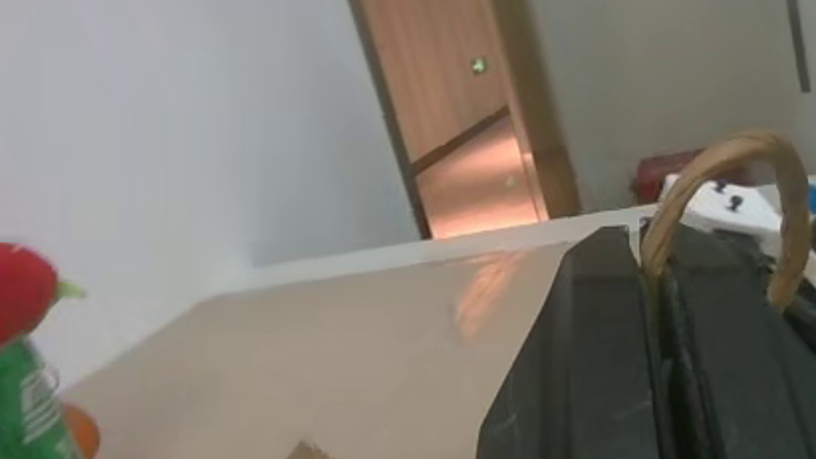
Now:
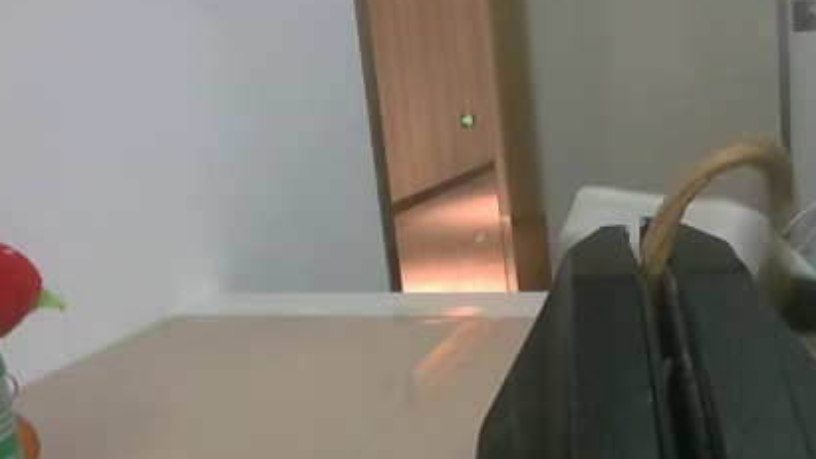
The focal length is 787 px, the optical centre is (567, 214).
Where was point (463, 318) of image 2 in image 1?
[496, 255]
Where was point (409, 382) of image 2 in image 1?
[442, 323]
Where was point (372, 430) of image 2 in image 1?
[409, 373]
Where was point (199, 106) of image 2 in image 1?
[197, 88]
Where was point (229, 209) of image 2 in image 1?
[246, 185]
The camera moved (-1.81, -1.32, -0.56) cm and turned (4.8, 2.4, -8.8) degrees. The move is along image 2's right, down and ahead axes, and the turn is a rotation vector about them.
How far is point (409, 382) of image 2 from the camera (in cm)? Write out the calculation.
In image 1: (442, 323)
Lens distortion: small
Without the rotation = (442, 323) rotated by (-4.8, -2.4, 8.8) degrees = (385, 368)
Disparity in x = 385 − 409 = -24 px
Pixels from centre = 385 − 567 = -182 px
Depth = (focal length × move right − pixels from centre × move ahead) ÷ disparity = (787 × (-1.81) − (-182) × (-0.56)) ÷ (-24) = (-1424.47 − 101.92) ÷ (-24) = -1526.39 ÷ (-24) = 63.6 cm
